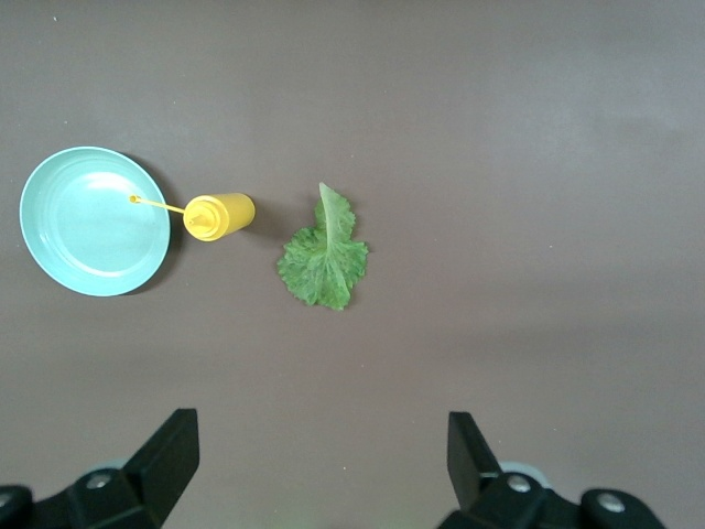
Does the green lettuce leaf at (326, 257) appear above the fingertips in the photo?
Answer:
yes
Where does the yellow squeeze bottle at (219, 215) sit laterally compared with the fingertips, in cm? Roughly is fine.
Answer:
13 centimeters to the left
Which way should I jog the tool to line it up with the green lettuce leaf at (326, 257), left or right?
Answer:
left
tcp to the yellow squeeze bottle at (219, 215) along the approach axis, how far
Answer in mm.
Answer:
about 290 millimeters
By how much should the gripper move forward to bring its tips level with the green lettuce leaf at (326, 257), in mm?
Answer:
about 420 millimeters
